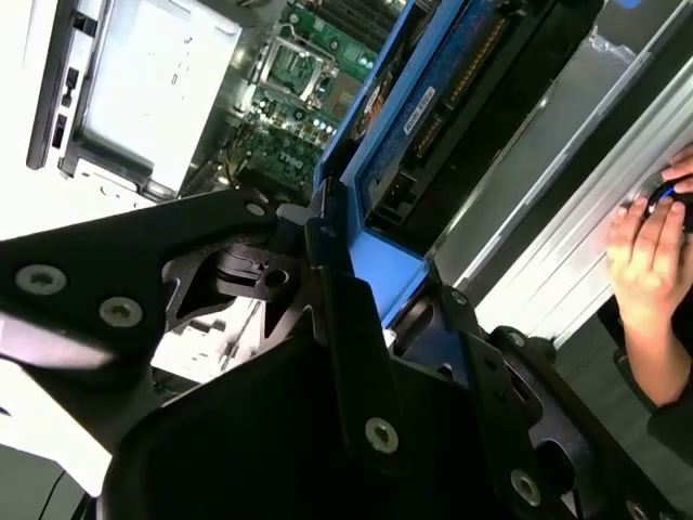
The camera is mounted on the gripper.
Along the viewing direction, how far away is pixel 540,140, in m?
0.369 m
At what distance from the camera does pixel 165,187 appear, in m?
0.327 m
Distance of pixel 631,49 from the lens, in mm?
284 mm
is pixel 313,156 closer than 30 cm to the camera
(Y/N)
N
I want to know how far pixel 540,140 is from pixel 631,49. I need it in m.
0.095 m
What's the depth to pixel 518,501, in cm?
6.7 cm
